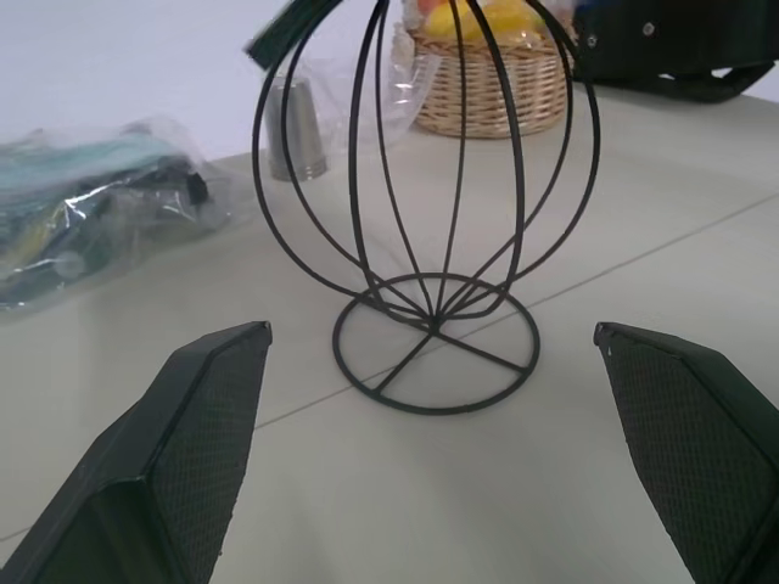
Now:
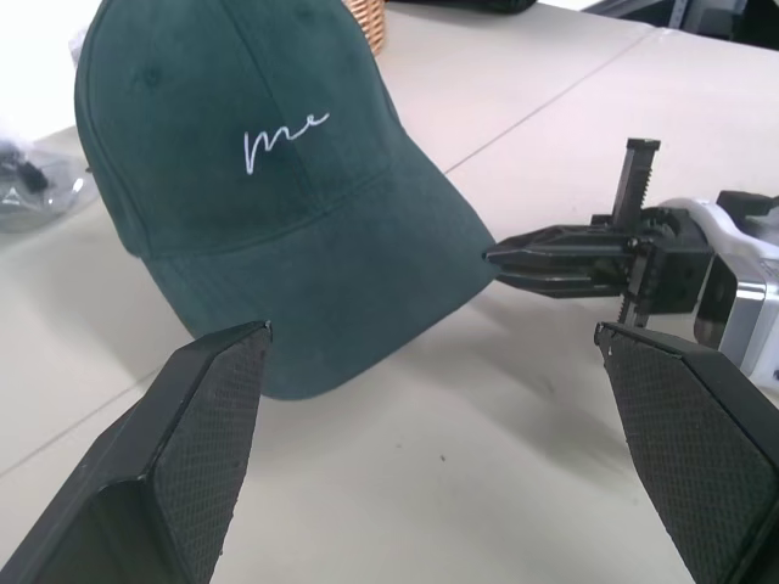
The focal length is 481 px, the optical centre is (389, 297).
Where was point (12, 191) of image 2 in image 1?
[175, 198]
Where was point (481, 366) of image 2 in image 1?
hidden
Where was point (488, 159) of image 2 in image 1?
[694, 252]
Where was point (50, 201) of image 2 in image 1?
[205, 216]
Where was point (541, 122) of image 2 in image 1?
[762, 219]
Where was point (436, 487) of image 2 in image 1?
out of view
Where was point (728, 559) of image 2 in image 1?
on the gripper
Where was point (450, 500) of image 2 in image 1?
out of view
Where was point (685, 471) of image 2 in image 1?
on the gripper
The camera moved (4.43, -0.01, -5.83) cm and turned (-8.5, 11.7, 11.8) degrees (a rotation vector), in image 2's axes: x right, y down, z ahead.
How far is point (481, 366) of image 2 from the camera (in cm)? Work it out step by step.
In image 1: hidden, so can't triangulate
Estimated depth ≈ 28.2 cm
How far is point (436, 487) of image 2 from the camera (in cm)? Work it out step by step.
In image 1: out of view, so can't triangulate
Estimated depth ≈ 23.5 cm
